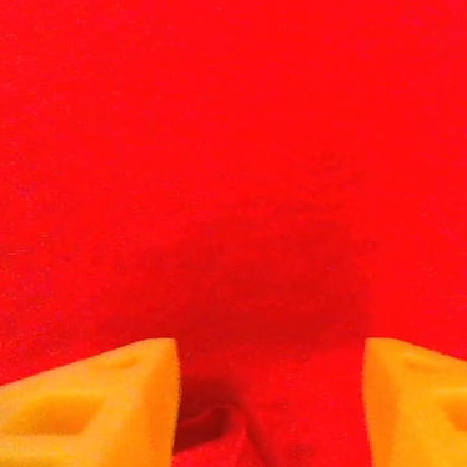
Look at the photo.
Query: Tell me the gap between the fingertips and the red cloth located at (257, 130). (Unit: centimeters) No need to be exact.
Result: 5 cm
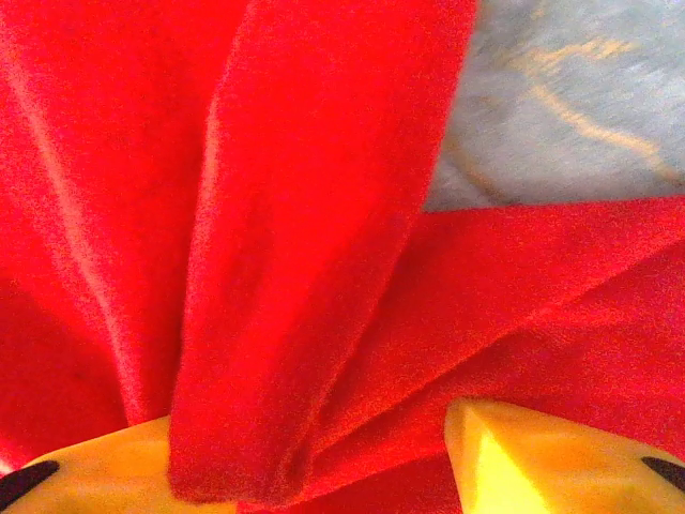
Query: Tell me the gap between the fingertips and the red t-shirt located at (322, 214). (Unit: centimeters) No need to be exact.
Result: 5 cm
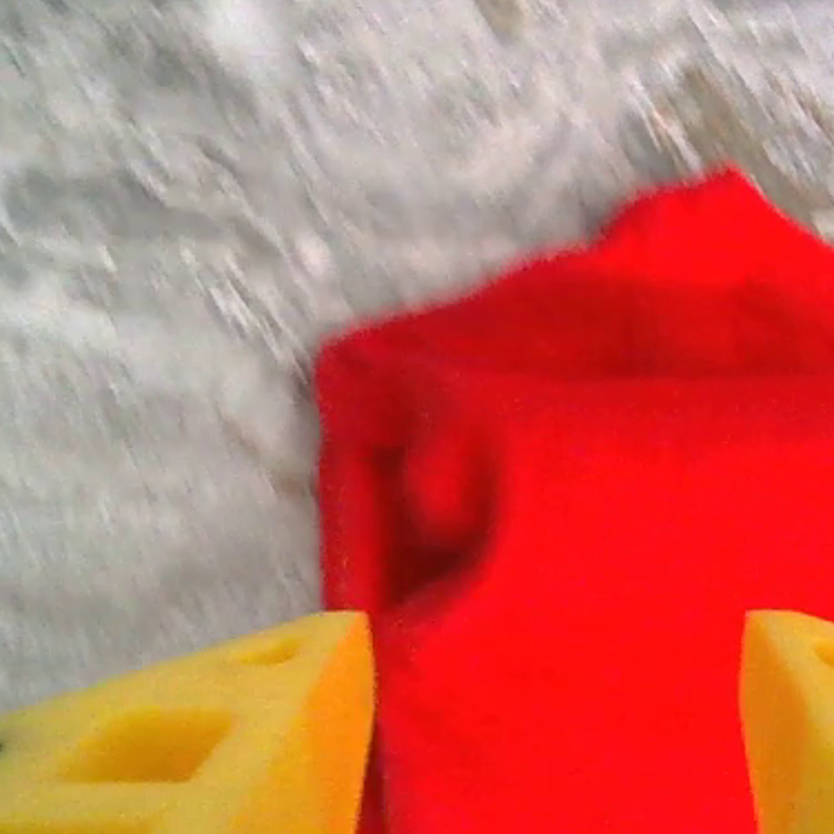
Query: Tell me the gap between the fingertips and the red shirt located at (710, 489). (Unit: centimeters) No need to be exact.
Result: 9 cm
